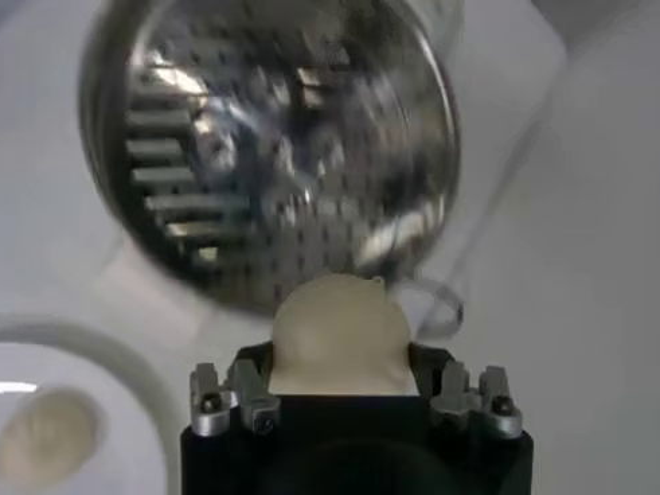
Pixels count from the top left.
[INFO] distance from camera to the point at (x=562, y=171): 28.2 inches
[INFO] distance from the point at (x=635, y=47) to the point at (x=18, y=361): 40.8 inches
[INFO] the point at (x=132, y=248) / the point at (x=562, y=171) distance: 25.6 inches
